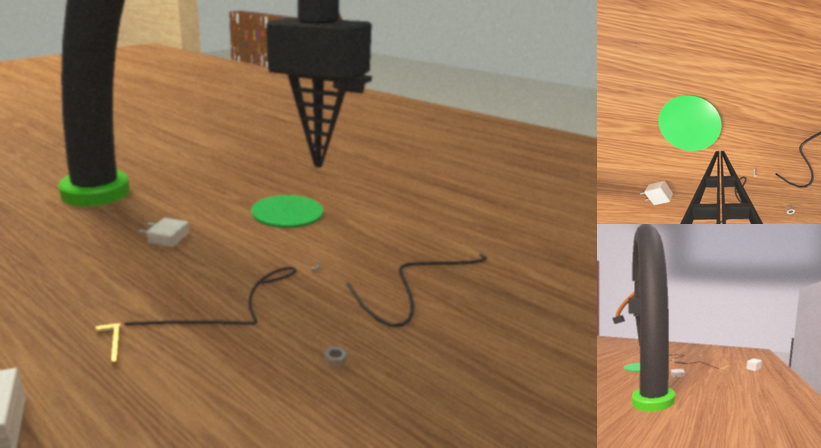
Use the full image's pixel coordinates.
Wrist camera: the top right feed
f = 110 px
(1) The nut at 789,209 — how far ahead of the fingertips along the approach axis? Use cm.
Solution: 6.4 centimetres
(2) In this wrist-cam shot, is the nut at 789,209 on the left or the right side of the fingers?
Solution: right
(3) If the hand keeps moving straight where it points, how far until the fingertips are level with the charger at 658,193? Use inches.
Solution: 1.9 inches
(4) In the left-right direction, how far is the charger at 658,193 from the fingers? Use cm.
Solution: 10.8 centimetres left
